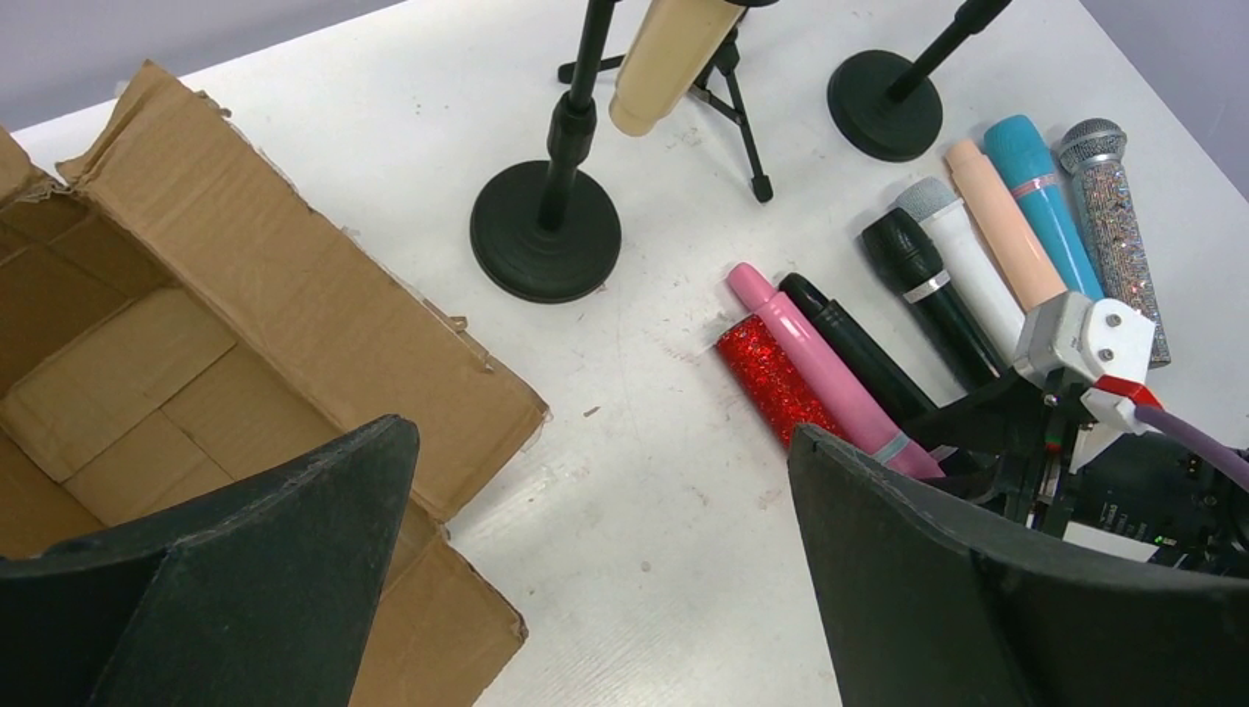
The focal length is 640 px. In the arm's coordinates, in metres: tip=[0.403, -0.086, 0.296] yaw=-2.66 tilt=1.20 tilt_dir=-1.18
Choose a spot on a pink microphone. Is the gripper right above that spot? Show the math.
Pink microphone: pixel (874, 433)
Going straight down, the gripper lands at: (516, 515)
Offset right in the image ≈ 0.245 m
Offset up in the image ≈ 0.058 m
Image right, in the arm's axes = (cos(yaw), sin(yaw)) = (cos(-2.66), sin(-2.66)) = (-0.886, -0.463)
Image up, in the arm's axes = (-sin(yaw), cos(yaw)) = (0.463, -0.886)
Move = offset right × image right + offset up × image up = 0.245 × (-0.886, -0.463) + 0.058 × (0.463, -0.886) = (-0.190, -0.165) m
New position = tip + move = (0.403, -0.086) + (-0.190, -0.165) = (0.213, -0.251) m
Distance to move = √((-0.190)² + (-0.165)²) = 0.252 m
Lined up (within 0.02 m)? 0.252 ≥ 0.02, so no
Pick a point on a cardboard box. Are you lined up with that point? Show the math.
Cardboard box: pixel (162, 361)
Going straight down, the gripper lands at: (516, 515)
Offset right in the image ≈ -0.221 m
Offset up in the image ≈ 0.086 m
Image right, in the arm's axes = (cos(yaw), sin(yaw)) = (cos(-2.66), sin(-2.66)) = (-0.886, -0.463)
Image up, in the arm's axes = (-sin(yaw), cos(yaw)) = (0.463, -0.886)
Move = offset right × image right + offset up × image up = -0.221 × (-0.886, -0.463) + 0.086 × (0.463, -0.886) = (0.236, 0.026) m
New position = tip + move = (0.403, -0.086) + (0.236, 0.026) = (0.639, -0.060) m
Distance to move = √(0.236² + 0.026²) = 0.237 m
Lined up (within 0.02 m)? 0.237 ≥ 0.02, so no
